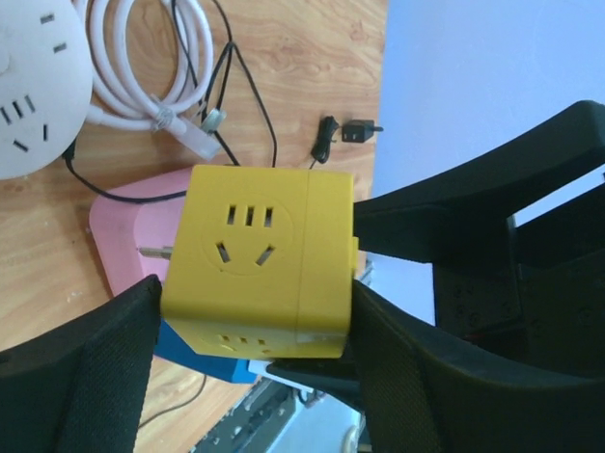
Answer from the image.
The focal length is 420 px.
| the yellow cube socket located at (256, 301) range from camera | 12.2 cm |
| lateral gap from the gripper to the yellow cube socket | Right: 0.2 cm |
